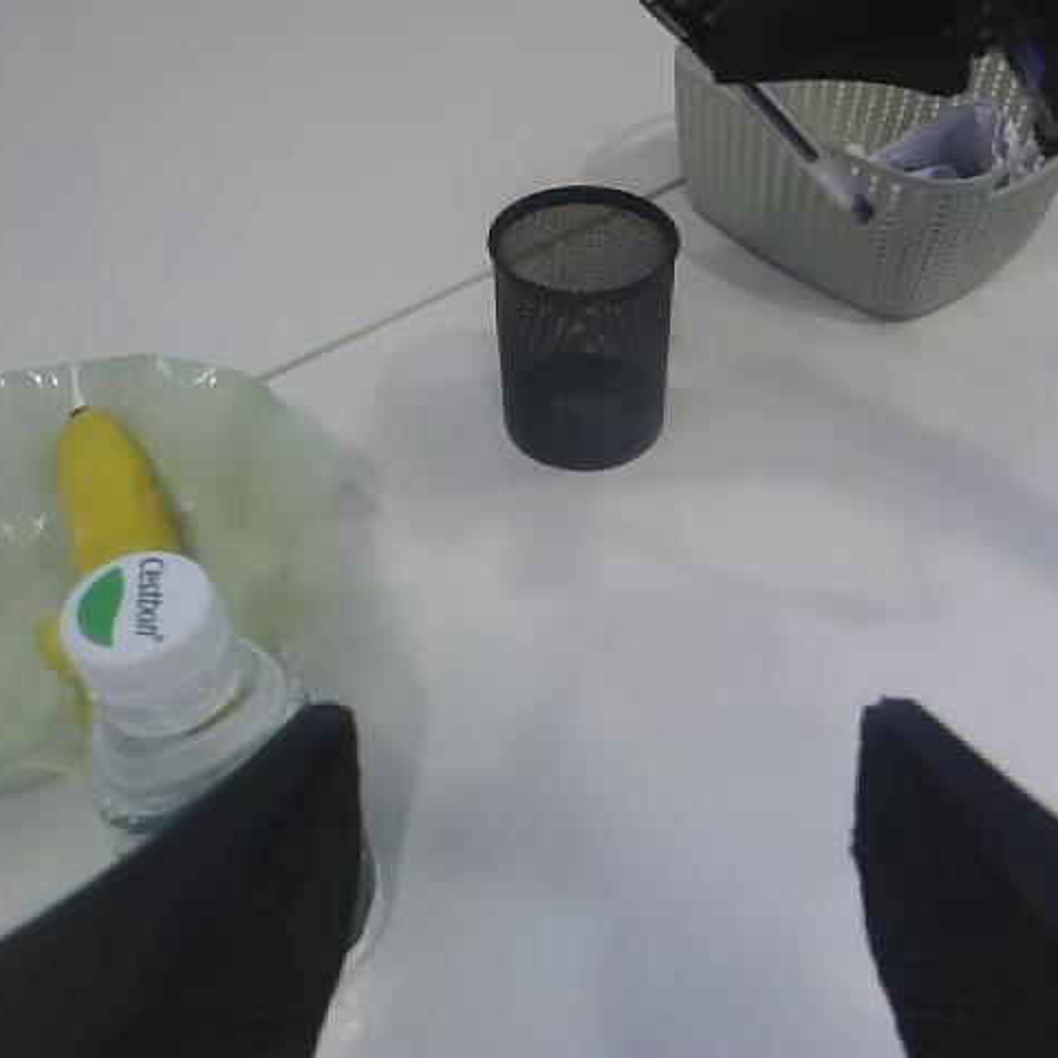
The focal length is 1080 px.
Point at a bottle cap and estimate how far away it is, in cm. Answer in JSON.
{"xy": [148, 629], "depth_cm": 22.8}
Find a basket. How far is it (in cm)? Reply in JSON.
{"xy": [942, 236], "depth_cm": 54.9}
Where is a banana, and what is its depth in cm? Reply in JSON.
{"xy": [117, 516], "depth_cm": 43.7}
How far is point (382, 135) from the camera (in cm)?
74.4
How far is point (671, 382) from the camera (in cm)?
56.6
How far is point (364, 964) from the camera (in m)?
0.356
